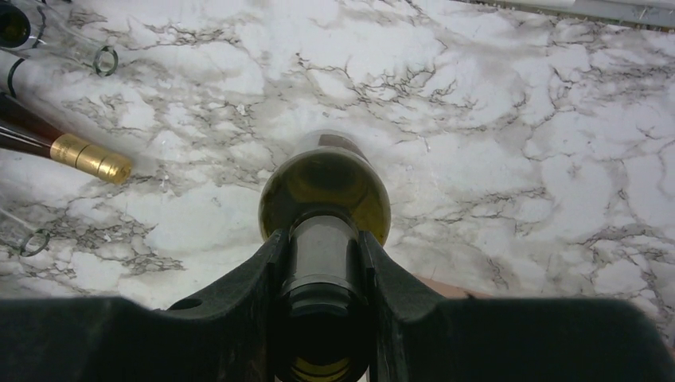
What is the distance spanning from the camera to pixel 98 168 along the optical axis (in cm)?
32.6

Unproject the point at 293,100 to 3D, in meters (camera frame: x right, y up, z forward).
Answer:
(-0.049, 0.099, 0.370)

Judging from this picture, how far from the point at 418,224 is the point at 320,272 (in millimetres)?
296

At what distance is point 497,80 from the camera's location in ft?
1.214

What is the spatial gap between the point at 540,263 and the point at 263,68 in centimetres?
37.2

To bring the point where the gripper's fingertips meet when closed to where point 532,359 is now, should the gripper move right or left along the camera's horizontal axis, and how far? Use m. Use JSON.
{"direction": "right", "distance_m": 0.023}

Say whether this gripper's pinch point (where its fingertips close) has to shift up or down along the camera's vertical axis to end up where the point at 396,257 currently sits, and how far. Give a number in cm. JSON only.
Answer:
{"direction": "down", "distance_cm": 5.2}

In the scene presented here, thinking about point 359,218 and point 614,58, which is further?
point 614,58

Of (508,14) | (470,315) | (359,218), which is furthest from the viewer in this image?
(508,14)

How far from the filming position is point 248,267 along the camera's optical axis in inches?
3.86

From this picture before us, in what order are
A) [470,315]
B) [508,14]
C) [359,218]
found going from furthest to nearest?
[508,14]
[359,218]
[470,315]

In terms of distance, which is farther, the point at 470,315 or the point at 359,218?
the point at 359,218

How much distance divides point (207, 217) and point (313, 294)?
322 millimetres

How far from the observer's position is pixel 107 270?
0.381 m

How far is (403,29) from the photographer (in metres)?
0.366

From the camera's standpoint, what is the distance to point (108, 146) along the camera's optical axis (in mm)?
371

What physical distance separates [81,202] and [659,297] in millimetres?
655

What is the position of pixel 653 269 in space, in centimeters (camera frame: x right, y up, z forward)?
(35.5, -8.6, 38.5)

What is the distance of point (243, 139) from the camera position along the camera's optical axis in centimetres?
37.2

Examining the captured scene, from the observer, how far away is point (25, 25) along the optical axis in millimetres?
223

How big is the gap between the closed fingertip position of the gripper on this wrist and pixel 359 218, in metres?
0.034

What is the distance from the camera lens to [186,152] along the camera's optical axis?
14.67 inches

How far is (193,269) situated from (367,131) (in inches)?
9.63

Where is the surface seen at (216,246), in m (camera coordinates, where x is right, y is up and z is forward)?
(-0.135, -0.059, 0.380)

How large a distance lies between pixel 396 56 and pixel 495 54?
4.19 inches

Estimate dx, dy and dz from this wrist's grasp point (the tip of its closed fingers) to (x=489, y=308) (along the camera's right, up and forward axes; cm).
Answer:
(2.0, 0.8, -11.5)
